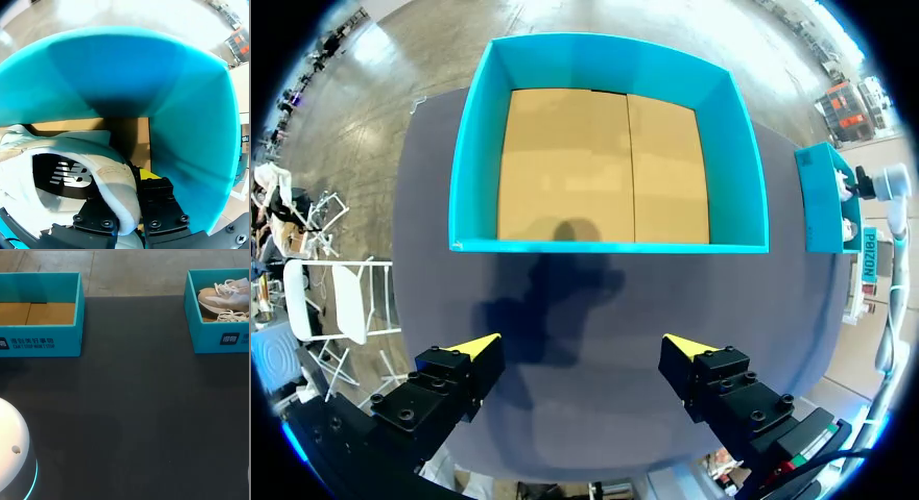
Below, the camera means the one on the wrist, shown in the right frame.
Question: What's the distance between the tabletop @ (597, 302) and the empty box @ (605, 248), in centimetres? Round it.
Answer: 17

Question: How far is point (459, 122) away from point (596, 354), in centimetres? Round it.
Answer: 48

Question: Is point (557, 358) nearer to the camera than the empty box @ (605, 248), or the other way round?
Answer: empty box @ (605, 248)

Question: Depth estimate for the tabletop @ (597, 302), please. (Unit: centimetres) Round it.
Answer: 34

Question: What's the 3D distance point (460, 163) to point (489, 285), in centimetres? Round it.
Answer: 20

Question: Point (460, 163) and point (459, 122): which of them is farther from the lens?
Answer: point (459, 122)

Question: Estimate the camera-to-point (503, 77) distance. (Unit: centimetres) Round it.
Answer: 25

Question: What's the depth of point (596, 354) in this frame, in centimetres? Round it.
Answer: 34

